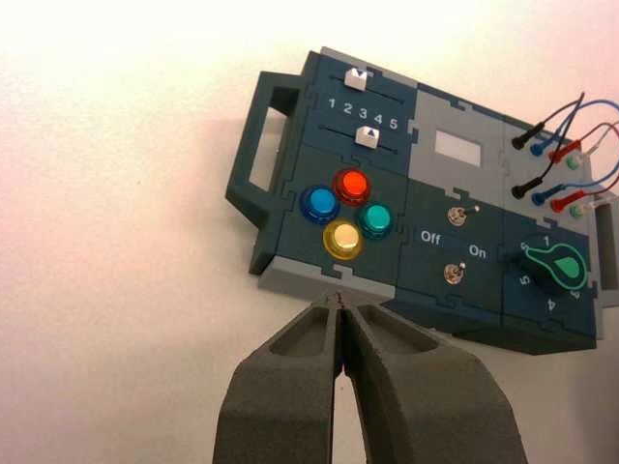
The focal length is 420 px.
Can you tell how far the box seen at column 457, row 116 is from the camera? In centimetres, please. 40.5 cm
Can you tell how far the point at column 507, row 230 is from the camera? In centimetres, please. 37.8 cm
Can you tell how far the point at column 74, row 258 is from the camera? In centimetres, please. 35.0 cm
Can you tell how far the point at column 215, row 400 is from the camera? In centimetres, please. 34.7 cm
